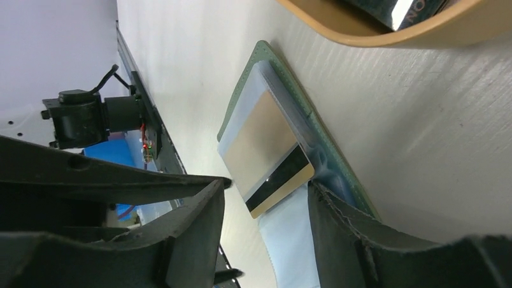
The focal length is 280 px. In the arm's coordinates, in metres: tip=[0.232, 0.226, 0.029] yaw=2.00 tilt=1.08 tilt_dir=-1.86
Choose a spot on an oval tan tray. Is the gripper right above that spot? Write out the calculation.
Oval tan tray: at (475, 19)
Going straight down, the gripper lands at: (286, 179)
Error right in the image ≈ 0.089 m
Error up in the image ≈ 0.067 m
Image right, in the arm's axes = (cos(yaw), sin(yaw)) = (cos(2.00), sin(2.00)) = (-0.416, 0.909)
Image up, in the arm's axes = (-sin(yaw), cos(yaw)) = (-0.909, -0.416)
Move = error right × image right + error up × image up = 0.089 × (-0.416, 0.909) + 0.067 × (-0.909, -0.416) = (-0.098, 0.053) m
Goal = tip + move = (0.232, 0.226) + (-0.098, 0.053) = (0.134, 0.279) m
Length of the move = √((-0.098)² + 0.053²) = 0.111 m
Lined up (within 0.02 m)? 0.111 ≥ 0.02, so no
